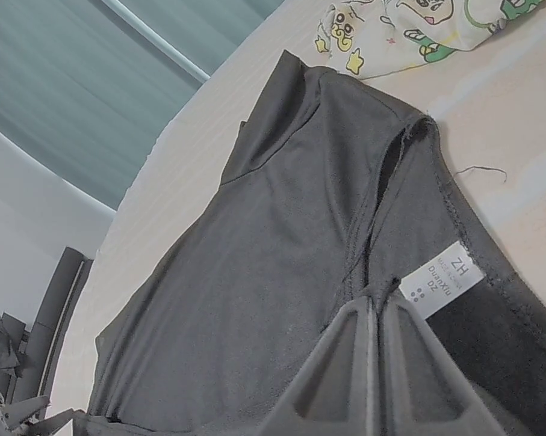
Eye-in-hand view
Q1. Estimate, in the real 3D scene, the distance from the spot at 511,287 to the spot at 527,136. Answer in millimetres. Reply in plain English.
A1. Around 70 millimeters, point to point.

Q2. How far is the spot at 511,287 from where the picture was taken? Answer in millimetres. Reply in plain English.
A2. About 91 millimeters from the camera.

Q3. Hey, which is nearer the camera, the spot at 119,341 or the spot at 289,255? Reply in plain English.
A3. Going with the spot at 289,255.

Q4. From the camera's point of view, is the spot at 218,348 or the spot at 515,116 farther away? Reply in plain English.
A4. The spot at 218,348, I'd say.

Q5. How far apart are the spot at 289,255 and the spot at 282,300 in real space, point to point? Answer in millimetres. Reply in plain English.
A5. 30 millimeters or so.

